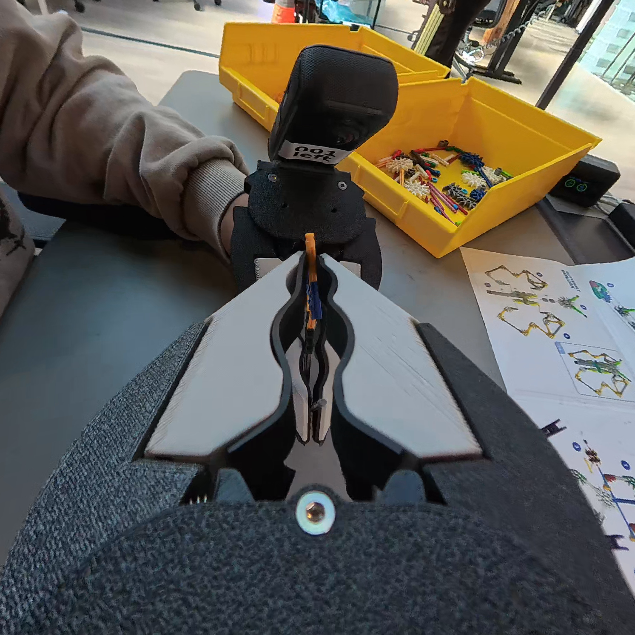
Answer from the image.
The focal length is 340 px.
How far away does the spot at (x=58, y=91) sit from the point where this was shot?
9.9 in.
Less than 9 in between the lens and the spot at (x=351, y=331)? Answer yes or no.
Yes
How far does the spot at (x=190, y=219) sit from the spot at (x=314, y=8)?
About 105.2 in.
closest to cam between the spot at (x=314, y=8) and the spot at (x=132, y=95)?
Going with the spot at (x=132, y=95).
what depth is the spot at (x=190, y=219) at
The camera is 11.6 in from the spot at (x=190, y=219).
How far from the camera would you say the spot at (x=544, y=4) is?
The spot at (x=544, y=4) sits about 147.3 in away.
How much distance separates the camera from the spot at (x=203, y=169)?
Close to 11.0 in.
